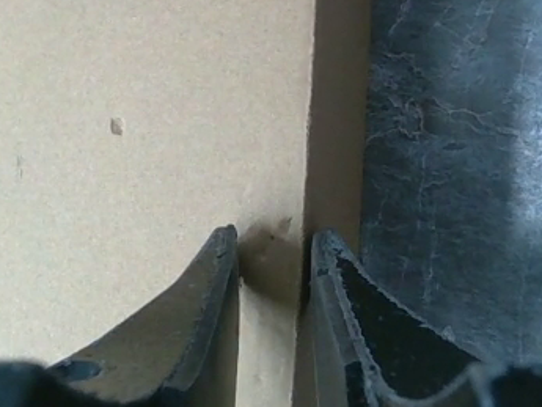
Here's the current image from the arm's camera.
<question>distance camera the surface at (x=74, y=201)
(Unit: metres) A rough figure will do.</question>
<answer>0.17 metres</answer>
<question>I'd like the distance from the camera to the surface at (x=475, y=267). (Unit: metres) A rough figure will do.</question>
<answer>0.17 metres</answer>
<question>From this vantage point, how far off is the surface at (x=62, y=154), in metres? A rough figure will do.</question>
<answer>0.17 metres</answer>
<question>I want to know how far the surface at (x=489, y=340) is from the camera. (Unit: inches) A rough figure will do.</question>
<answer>7 inches</answer>
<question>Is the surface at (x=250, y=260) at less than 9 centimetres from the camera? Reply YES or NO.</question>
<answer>NO</answer>
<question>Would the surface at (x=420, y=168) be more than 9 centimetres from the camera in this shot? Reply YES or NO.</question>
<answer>YES</answer>
